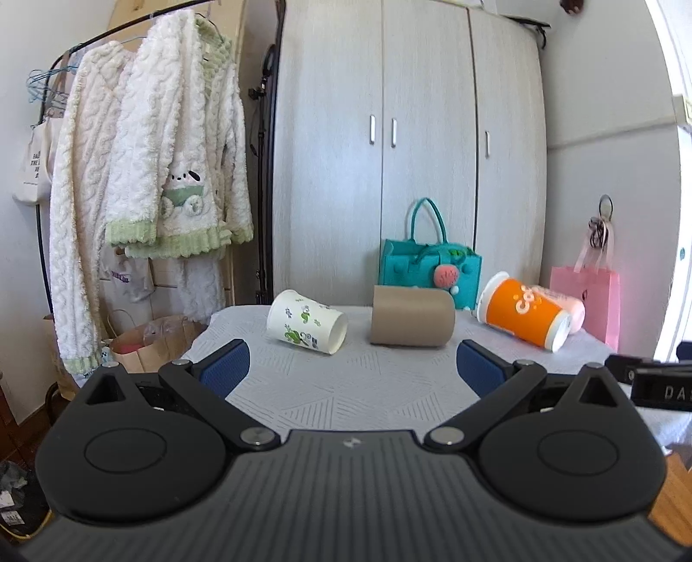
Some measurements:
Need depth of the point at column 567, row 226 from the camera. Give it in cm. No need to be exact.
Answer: 101
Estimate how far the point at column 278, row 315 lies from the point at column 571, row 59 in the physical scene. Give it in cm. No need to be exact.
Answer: 134
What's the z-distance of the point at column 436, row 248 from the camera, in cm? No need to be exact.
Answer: 90
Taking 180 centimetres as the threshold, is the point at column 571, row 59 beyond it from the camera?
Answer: no
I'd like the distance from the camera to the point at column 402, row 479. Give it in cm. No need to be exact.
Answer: 5
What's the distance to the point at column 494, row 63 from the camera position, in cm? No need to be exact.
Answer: 97
